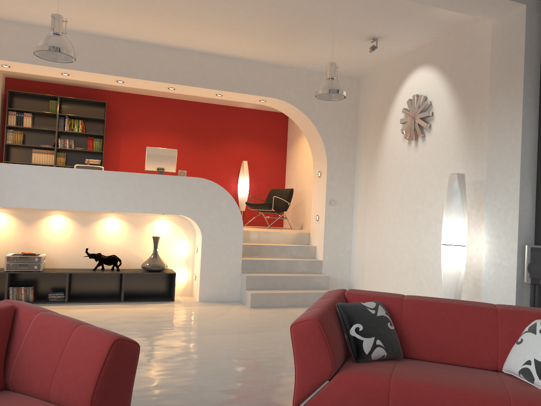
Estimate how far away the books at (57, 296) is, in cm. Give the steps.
Opposite edges: (48, 296), (64, 295)
Actual size ≈ 21.8 cm
Apparent size = √((64 − 48)² + (296 − 295)²) = 16 px
Focal length ≈ 470 px
Distance = focal length × actual size / apparent size = 470 × 21.8 / 16 = 640.4 cm
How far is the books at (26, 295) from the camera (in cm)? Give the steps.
Opposite edges: (26, 286), (26, 301)
Actual size ≈ 19.1 cm
Apparent size = 301 − 286 = 15 px
Distance = focal length × actual size / apparent size = 470 × 19.1 / 15 = 598.5 cm
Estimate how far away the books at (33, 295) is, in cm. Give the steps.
Opposite edges: (33, 285), (32, 302)
Actual size ≈ 21.1 cm
Apparent size = √((33 − 32)² + (302 − 285)²) = 17 px
Distance = focal length × actual size / apparent size = 470 × 21.1 / 17 = 583.4 cm
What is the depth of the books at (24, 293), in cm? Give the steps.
Opposite edges: (25, 286), (24, 301)
Actual size ≈ 19.1 cm
Apparent size = √((25 − 24)² + (301 − 286)²) = 15 px
Distance = focal length × actual size / apparent size = 470 × 19.1 / 15 = 598.5 cm
